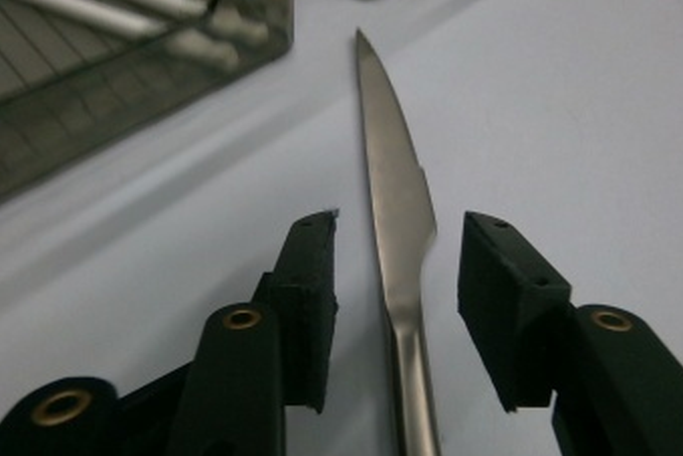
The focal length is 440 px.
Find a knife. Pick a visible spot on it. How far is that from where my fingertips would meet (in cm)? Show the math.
Where the fingertips would meet: at (398, 249), depth ≈ 11.4 cm
Knife: at (399, 210), depth ≈ 14.8 cm
Ahead = object depth - fingertip depth = 14.8 - 11.4 = 3.4 cm
Right of the fingertips ≈ 0.4 cm
Down from the fingertips ≈ -1.1 cm
Distance = sqrt(ahead^2 + right^2 + down^2) = sqrt(3.4^2 + 0.4^2 + (-1.1)^2) = 3.6 cm
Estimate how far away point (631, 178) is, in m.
0.17
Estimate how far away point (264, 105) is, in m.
0.17
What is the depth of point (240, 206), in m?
0.14
